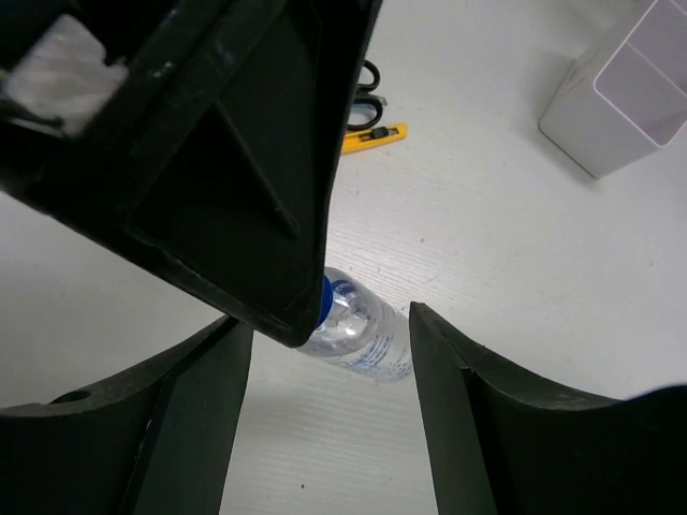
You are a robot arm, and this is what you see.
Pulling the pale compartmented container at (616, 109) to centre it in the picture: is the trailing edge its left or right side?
Right

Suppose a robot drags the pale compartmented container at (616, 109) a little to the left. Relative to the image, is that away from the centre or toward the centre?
Toward the centre

